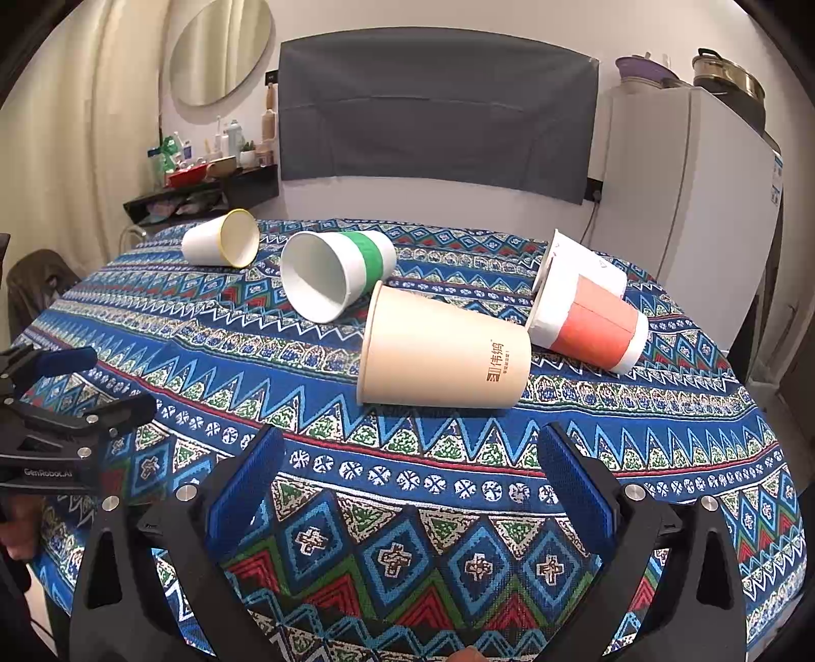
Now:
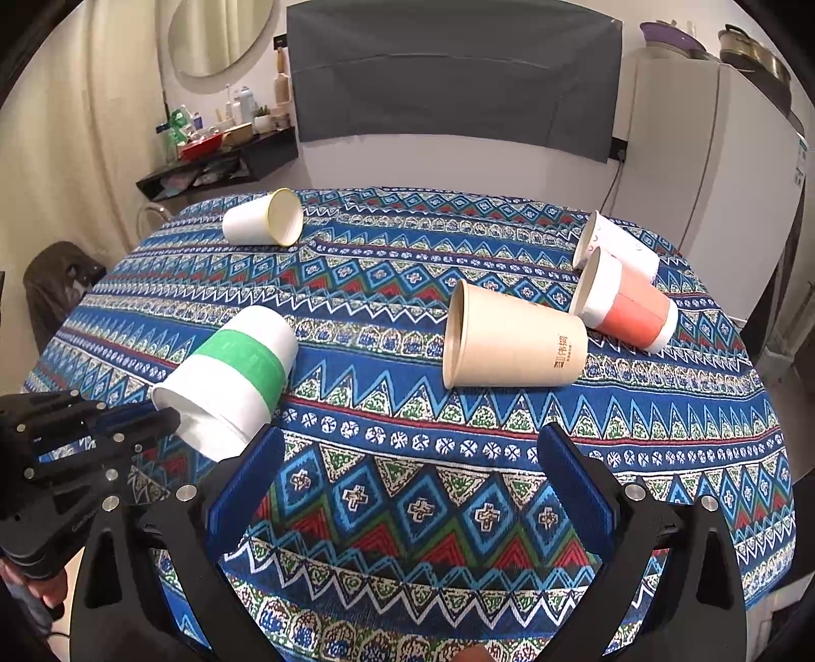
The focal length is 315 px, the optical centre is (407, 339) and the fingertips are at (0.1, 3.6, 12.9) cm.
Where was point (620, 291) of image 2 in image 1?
[576, 301]
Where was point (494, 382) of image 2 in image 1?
[413, 398]
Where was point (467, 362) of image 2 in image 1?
[375, 371]
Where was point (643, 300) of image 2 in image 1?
[605, 311]
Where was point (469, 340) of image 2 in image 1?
[375, 343]
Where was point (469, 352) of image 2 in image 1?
[376, 359]
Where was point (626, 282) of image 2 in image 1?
[583, 291]
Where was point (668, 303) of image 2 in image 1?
[635, 314]
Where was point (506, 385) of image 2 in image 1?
[431, 404]
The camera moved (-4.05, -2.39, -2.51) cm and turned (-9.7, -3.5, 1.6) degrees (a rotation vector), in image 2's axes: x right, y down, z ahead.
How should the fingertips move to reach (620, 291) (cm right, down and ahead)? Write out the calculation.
Match in image 1: (576, 301)
Lens distortion: too large to triangulate
Depth by eye ≈ 20.4 cm
Right of the camera ≈ 16.7 cm
Down from the camera ≈ -3.8 cm
From the fingertips = (right, down, depth) - fingertips = (16.7, -3.8, 20.4) - (0.1, 3.6, 12.9) = (16.6, -7.4, 7.5) cm
If I closed now, would that point be between the fingertips? no
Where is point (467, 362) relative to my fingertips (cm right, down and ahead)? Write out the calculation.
Match in image 1: (375, 371)
Lens distortion: small
Without the rotation = (375, 371) rotated by (9.7, 3.5, -1.6) degrees = (395, 318)
Disparity in x = 395 - 467 = -72 px
Pixels from centre = 395 - 407 = -12 px
Depth = (focal length × move right - pixels from centre × move ahead) / disparity = (315 × (-4.05) - (-12) × (-2.51)) / (-72) = (-1275.75 - 30.12) / (-72) = -1305.87 / (-72) = 18.1 cm
Right of the camera = (x - centre x) × depth / focal length = (467 - 407) × 18.1 / 315 = 3.4 cm
Down from the camera = (y - centre y) × depth / focal length = (362 - 339) × 18.1 / 315 = 1.3 cm
From the fingertips = (right, down, depth) - fingertips = (3.4, 1.3, 18.1) - (0.1, 3.6, 12.9) = (3.3, -2.3, 5.2) cm
If I closed now, would that point be between the fingertips? no
